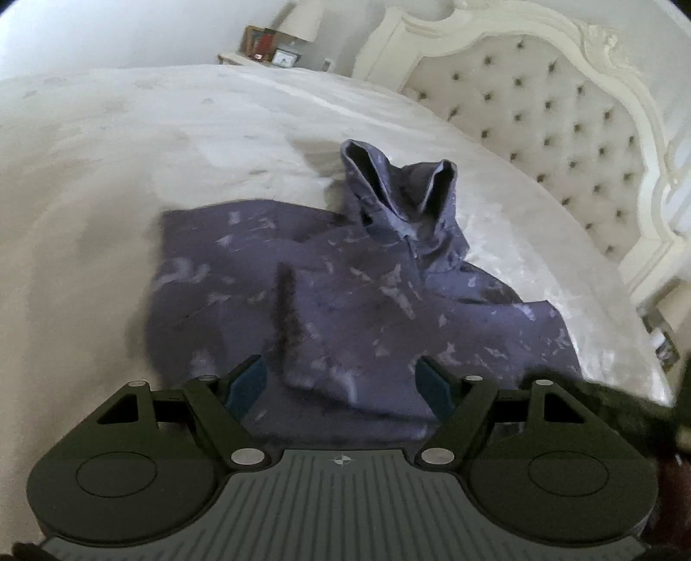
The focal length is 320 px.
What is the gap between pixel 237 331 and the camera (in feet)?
0.579

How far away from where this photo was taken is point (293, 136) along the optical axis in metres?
0.460

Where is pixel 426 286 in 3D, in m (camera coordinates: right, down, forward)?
(0.092, -0.003, 0.346)

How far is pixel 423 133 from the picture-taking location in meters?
0.894

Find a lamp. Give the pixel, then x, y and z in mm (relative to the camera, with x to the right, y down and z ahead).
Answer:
(302, 21), at (-196, -1283, 1129)

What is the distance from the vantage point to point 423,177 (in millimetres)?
441

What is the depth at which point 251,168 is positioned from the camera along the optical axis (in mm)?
338

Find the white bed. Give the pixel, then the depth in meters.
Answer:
(129, 164), 0.243 meters

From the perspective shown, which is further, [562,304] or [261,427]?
[562,304]

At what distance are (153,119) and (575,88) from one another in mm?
1414

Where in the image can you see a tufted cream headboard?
(553,143)

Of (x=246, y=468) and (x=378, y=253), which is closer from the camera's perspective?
(x=246, y=468)

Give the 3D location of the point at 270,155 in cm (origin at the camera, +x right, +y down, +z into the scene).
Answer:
(-9.4, -17.3, 38.2)

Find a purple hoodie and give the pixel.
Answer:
(345,297)

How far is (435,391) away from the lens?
11.7cm

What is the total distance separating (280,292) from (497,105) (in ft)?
4.296

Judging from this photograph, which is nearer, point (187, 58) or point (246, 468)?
point (246, 468)

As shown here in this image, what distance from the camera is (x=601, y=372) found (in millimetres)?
446

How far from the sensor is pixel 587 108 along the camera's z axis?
851 mm

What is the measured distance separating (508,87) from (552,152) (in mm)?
318

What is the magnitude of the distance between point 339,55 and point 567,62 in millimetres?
1078
